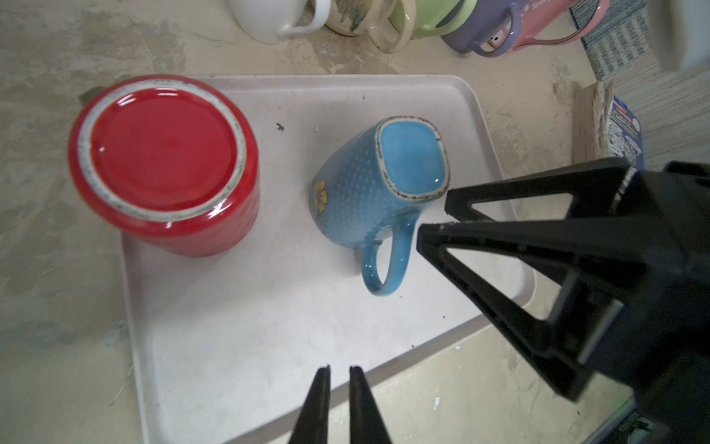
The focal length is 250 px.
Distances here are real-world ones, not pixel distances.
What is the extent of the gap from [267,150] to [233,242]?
3.10 inches

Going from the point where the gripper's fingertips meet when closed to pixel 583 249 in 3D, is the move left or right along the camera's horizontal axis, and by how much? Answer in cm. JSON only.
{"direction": "right", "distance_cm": 8.3}

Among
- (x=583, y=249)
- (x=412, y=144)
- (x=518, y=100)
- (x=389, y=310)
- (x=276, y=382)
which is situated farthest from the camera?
(x=518, y=100)

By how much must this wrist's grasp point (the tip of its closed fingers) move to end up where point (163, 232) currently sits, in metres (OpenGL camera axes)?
(-0.079, 0.043, -0.014)

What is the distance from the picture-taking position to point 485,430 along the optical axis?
247 mm

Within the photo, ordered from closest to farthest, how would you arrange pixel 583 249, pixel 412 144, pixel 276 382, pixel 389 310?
pixel 583 249
pixel 412 144
pixel 276 382
pixel 389 310

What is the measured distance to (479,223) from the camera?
0.378ft

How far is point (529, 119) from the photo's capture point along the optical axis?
1.147 ft

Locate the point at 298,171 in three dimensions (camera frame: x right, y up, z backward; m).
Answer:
(-0.038, 0.035, -0.217)

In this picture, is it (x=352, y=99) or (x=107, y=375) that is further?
(x=352, y=99)

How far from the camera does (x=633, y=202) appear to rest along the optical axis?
4.58 inches

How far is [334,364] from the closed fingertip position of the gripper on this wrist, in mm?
126

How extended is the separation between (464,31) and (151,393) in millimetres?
457

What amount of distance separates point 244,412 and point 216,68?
0.254 m

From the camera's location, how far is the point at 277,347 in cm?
19.2

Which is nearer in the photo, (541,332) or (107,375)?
(541,332)

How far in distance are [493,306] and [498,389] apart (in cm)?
21.7

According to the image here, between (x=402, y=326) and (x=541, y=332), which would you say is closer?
(x=541, y=332)

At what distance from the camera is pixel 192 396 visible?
0.556 feet

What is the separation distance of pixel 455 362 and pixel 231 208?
250 mm

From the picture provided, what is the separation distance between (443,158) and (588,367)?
10.7 centimetres

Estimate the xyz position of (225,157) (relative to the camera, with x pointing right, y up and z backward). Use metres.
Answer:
(-0.056, 0.026, -0.119)

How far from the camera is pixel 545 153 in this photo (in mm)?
356

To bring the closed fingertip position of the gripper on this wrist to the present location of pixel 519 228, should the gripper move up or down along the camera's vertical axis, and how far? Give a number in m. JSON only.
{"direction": "up", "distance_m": 0.045}

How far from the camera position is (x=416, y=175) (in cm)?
14.3

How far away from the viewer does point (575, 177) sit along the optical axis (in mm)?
125

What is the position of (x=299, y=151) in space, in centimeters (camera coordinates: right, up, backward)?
(-3.8, 5.2, -22.0)
